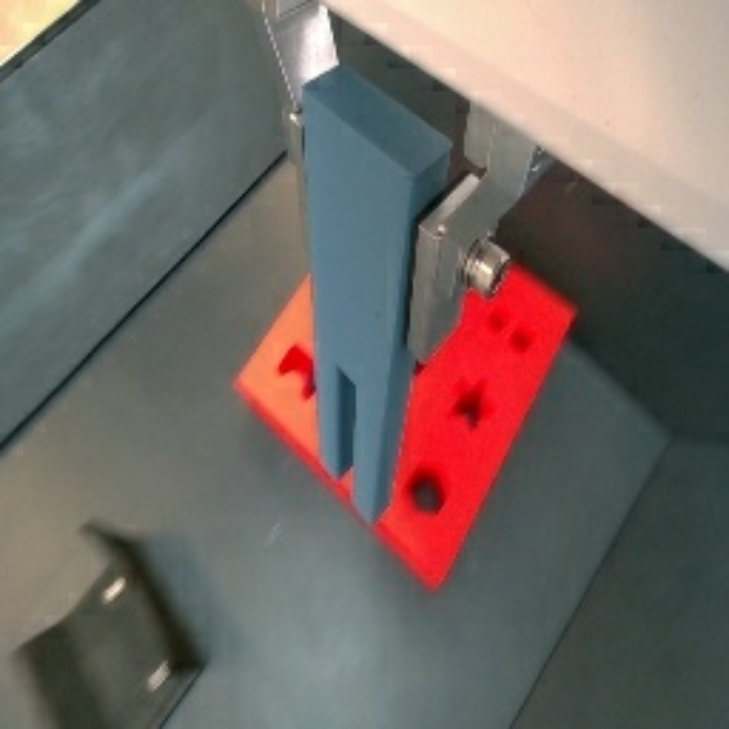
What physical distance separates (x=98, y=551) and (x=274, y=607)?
0.606 feet

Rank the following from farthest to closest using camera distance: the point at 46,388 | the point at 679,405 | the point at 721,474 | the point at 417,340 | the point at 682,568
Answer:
1. the point at 46,388
2. the point at 679,405
3. the point at 721,474
4. the point at 682,568
5. the point at 417,340

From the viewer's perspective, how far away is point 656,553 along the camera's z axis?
36.7 centimetres

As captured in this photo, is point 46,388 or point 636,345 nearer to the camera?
point 636,345

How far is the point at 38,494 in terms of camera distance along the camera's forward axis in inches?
18.00

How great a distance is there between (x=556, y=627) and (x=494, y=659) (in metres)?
0.058

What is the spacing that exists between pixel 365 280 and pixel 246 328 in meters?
0.388

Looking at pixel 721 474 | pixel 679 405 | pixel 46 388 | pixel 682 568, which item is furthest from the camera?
pixel 46 388

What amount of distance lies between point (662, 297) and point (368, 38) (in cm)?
34.9

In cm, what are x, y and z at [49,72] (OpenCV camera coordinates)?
(-31.9, -22.8, 45.8)

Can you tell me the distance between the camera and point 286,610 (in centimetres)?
40.4

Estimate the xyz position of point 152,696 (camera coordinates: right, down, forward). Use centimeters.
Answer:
(-17.8, 21.7, 38.3)

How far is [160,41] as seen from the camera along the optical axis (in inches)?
19.62

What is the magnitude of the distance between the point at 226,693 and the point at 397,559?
0.570 feet

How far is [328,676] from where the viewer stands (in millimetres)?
384

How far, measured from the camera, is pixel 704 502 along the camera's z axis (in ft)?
1.205

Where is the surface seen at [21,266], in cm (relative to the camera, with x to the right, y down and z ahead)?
(-35.3, -7.7, 46.3)

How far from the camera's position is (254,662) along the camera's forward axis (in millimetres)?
392

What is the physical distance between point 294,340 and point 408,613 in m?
0.216

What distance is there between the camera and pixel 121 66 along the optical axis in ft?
1.589

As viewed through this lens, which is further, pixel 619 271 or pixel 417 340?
pixel 619 271

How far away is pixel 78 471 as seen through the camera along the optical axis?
462mm

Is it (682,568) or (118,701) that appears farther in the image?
(118,701)
